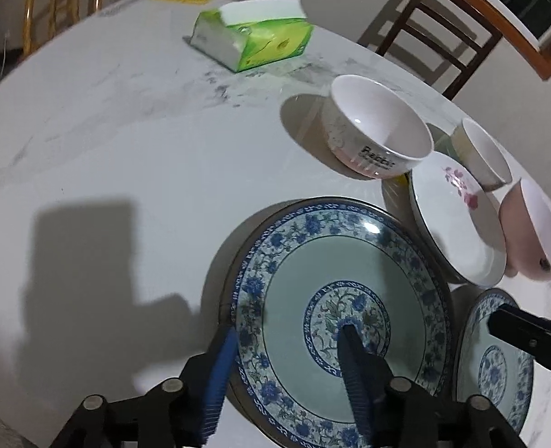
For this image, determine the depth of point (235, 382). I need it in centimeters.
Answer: 13.4 cm
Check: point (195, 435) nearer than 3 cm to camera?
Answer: no
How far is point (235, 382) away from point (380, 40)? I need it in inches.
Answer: 46.3 in
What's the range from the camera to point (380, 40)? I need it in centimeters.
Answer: 86.7 cm
